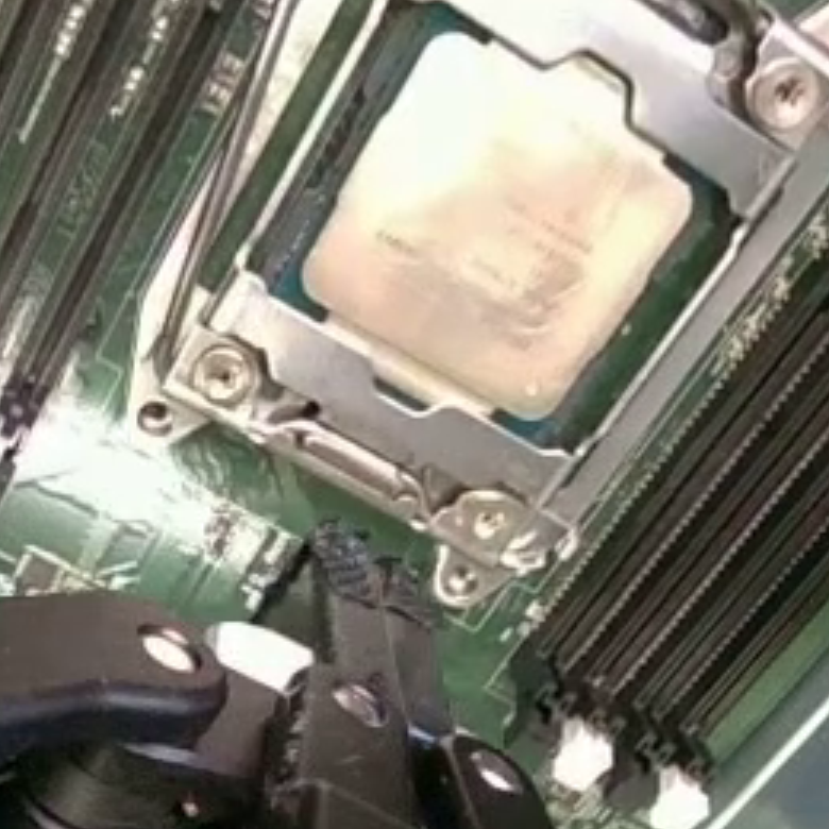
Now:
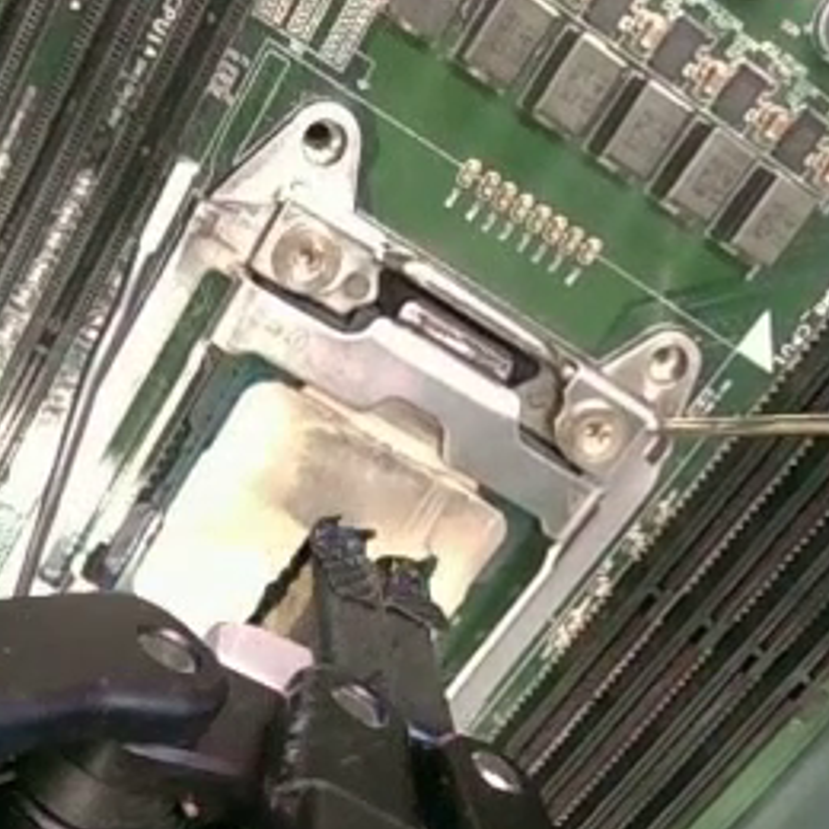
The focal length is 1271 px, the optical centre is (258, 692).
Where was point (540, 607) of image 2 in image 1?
[715, 309]
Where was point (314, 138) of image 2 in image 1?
out of view
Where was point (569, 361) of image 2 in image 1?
[764, 12]
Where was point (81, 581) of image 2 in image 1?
[243, 277]
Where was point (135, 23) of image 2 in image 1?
out of view
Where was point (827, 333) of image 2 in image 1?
out of view
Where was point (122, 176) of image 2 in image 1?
out of view
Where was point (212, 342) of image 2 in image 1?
out of view
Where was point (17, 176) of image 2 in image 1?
out of view
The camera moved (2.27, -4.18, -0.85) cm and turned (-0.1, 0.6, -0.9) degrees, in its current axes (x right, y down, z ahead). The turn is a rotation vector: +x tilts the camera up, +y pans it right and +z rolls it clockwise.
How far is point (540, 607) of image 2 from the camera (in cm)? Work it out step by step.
Same point in image 1: (715, 309)
Lens distortion: small
With the camera's turn undone = (715, 309) rotated by (0.1, -0.6, 0.9) degrees = (706, 315)
Shift in y = 315 − 607 = -292 px
Pixels from centre = 315 − 692 = -377 px
Depth = (focal length × move down − pixels from centre × move ahead) ÷ shift = (1271 × (-4.18) − (-377) × (-0.85)) ÷ (-292) = (-5312.78 − 320.45) ÷ (-292) = -5633.23 ÷ (-292) = 19.3 cm
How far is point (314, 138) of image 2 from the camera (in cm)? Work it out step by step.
Same point in image 1: out of view, so can't triangulate
Depth by eye ≈ 15.9 cm
